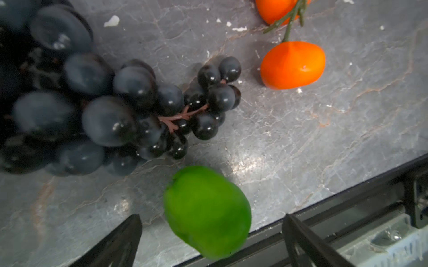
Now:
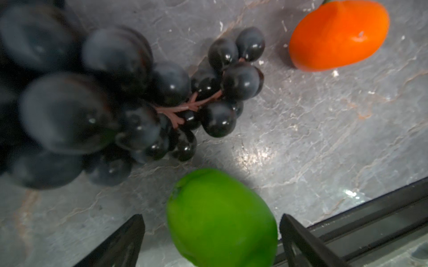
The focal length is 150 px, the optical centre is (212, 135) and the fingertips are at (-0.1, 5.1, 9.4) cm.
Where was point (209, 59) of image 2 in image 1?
[198, 79]
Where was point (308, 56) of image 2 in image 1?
[272, 79]
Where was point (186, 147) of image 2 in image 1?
[179, 148]
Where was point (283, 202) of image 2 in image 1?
[261, 195]
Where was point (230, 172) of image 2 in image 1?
[216, 170]
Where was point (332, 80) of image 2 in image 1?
[297, 96]
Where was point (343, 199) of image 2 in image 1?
[311, 194]
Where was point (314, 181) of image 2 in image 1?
[286, 178]
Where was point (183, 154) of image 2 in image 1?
[177, 153]
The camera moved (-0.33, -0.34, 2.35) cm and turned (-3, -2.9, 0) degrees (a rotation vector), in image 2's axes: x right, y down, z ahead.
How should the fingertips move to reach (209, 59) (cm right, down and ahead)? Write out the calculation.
Match in image 1: (198, 79)
Lens distortion: small
With the camera's turn undone = (198, 79) rotated by (3, 2.9, 0) degrees = (205, 70)
Parallax in y = 70 - 59 = 11 px
Pixels from centre = 70 - 135 = -65 px
Depth = (focal length * move down - pixels from centre * move ahead) / parallax = (150 * (-0.34) - (-65) * 2.35) / 11 = (-51 - (-152.75)) / 11 = 101.75 / 11 = 9.2 cm
Right of the camera: about -0.2 cm
Down from the camera: about -4.5 cm
From the fingertips = (right, down, depth) - fingertips = (-0.2, -4.5, 9.2) - (-0.1, 5.1, 9.4) = (-0.1, -9.6, -0.2) cm
If I closed now, would that point be between the fingertips? no
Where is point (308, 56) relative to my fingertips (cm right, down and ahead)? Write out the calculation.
Match in image 1: (272, 79)
Lens distortion: small
With the camera's turn undone = (272, 79) rotated by (3, 2.9, 0) degrees = (282, 68)
Parallax in x = 282 - 308 = -26 px
Pixels from centre = 282 - 212 = 70 px
Depth = (focal length * move right - pixels from centre * move ahead) / parallax = (150 * (-0.33) - 70 * 2.35) / (-26) = (-49.5 - 164.5) / (-26) = -214 / (-26) = 8.2 cm
Right of the camera: about 5.3 cm
Down from the camera: about -4.1 cm
From the fingertips = (right, down, depth) - fingertips = (5.3, -4.1, 8.2) - (-0.1, 5.1, 9.4) = (5.4, -9.2, -1.2) cm
If I closed now, would that point be between the fingertips? no
